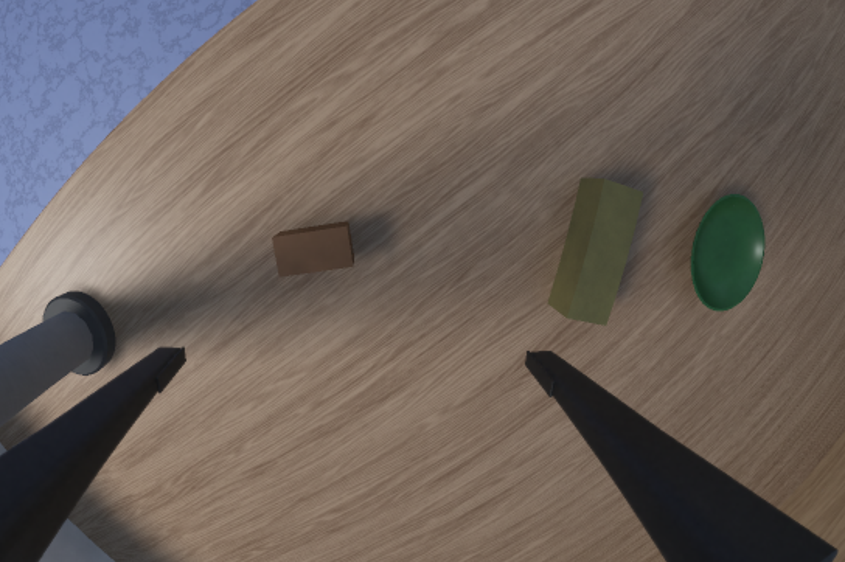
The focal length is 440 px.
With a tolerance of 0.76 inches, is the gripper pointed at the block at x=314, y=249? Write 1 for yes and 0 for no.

0

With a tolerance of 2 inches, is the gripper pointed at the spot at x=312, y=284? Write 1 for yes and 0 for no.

0

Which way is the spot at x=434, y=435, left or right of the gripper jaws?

right

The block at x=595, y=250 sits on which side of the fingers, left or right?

right

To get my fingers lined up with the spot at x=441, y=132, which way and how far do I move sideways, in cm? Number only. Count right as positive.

7.3

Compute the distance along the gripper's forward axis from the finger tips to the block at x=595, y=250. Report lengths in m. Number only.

0.230

